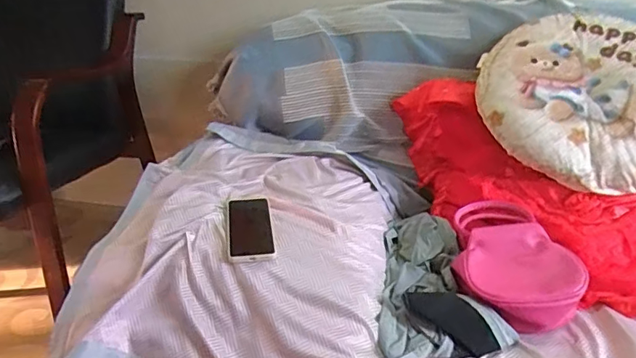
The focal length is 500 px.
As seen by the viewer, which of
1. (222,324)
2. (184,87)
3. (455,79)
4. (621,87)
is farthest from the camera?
(184,87)

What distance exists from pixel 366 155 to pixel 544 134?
1.222 feet

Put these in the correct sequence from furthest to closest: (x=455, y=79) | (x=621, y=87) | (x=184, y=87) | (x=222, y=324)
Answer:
(x=184, y=87) > (x=455, y=79) > (x=621, y=87) > (x=222, y=324)

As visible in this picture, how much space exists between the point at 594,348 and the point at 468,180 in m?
0.354

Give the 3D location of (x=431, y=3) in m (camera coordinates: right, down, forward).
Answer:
(0.271, -0.419, 1.193)

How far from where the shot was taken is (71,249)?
1.700 m

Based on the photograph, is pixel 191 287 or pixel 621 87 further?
pixel 621 87

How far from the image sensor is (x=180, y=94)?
1.672 metres

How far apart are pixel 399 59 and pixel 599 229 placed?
1.778 feet

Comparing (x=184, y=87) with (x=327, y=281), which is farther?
(x=184, y=87)

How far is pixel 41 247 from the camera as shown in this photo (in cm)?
124.6

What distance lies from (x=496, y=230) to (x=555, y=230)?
10.5 centimetres

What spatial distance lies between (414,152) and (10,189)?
36.10 inches

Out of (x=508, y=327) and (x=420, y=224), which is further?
(x=420, y=224)

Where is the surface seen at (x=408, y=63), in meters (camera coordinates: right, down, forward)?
(0.205, -0.264, 1.139)

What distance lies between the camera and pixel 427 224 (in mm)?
950

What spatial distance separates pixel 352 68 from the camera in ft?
3.779

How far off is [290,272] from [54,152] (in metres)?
0.870

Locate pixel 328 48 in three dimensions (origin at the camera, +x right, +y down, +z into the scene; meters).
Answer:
(0.024, -0.303, 1.150)

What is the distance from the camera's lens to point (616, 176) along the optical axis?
0.901m

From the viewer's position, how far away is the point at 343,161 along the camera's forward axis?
1051 mm

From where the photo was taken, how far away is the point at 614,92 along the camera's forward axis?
3.060 feet

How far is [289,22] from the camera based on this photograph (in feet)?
4.010
